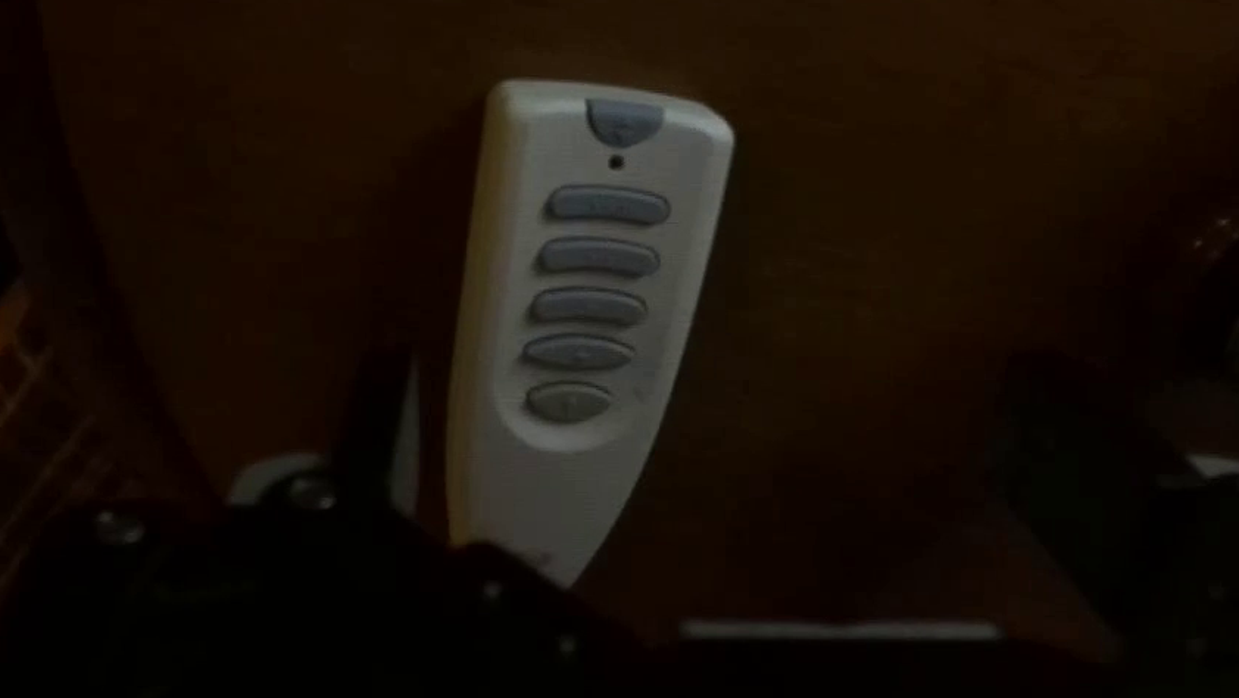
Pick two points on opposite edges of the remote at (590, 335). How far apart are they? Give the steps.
True span ≈ 4.9 cm
Opposite edges: (461, 311), (682, 352)
Span in pixels = √((682 - 461)² + (352 - 311)²) = 225 px
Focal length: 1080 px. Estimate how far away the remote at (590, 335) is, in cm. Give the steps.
Depth = focal length × true span / span in pixels = 1080 × 4.9 / 225 = 23.5 cm
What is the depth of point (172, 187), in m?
0.221
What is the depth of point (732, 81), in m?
0.231
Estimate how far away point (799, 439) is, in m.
0.284
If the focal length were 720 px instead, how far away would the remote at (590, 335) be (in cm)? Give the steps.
Depth = focal length × true span / span in pixels = 720 × 4.9 / 225 = 15.7 cm
